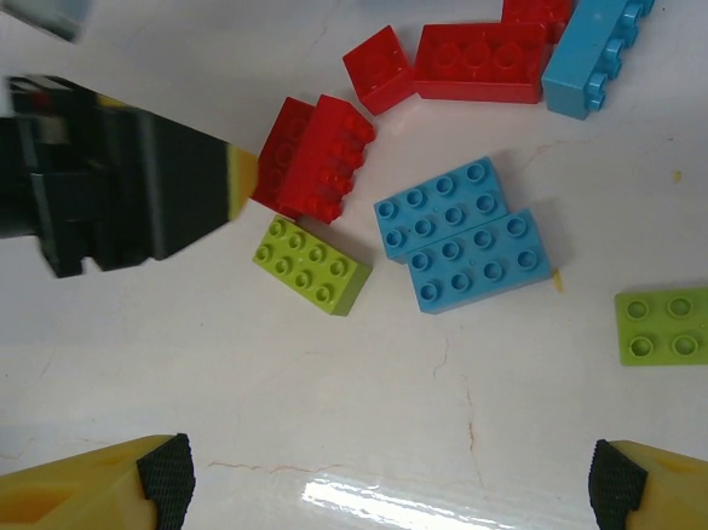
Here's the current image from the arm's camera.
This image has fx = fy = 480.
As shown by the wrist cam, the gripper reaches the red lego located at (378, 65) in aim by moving up.
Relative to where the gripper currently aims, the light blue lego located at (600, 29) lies 0.089 m to the right and 0.081 m up.
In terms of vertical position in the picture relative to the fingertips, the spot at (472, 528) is further down.
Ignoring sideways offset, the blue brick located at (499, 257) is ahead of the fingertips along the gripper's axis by 0.135 m.
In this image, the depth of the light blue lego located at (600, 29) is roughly 0.201 m.
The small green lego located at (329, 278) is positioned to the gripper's left.
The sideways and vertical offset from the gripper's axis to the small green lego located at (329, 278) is 0.033 m to the left and 0.038 m down.
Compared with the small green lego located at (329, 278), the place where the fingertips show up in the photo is lower.
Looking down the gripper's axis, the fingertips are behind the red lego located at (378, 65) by 0.214 m.
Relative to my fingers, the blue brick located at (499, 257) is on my right.
